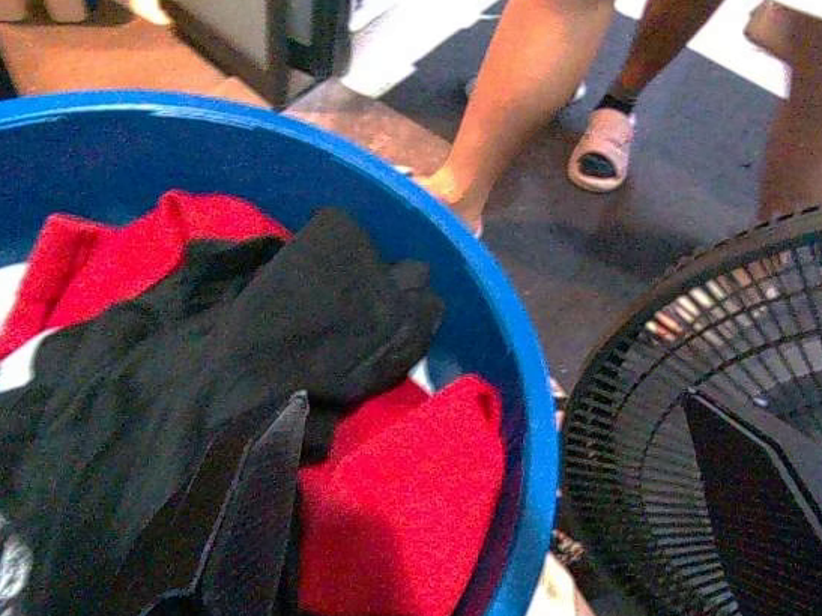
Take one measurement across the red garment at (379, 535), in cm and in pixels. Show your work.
Real size ~ 6.8 cm
Edges: (302, 535), (484, 535)
Apparent size = 484 - 302 = 182 px
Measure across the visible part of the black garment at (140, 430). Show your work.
Real size ~ 16.9 cm
Edges: (18, 534), (367, 239)
Apparent size = sqrt((367 - 18)**2 + (534 - 239)**2) = 457 px
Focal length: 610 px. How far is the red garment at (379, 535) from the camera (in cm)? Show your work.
Distance = focal length * real size / apparent size = 610 * 6.8 / 182 = 22.8 cm
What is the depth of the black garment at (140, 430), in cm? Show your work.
Distance = focal length * real size / apparent size = 610 * 16.9 / 457 = 22.6 cm
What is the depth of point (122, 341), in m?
0.236
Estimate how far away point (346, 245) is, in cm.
25.2
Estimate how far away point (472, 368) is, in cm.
28.7
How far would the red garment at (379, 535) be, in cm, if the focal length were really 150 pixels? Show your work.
Distance = focal length * real size / apparent size = 150 * 6.8 / 182 = 5.6 cm
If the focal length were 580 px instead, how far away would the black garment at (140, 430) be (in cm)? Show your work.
Distance = focal length * real size / apparent size = 580 * 16.9 / 457 = 21.4 cm
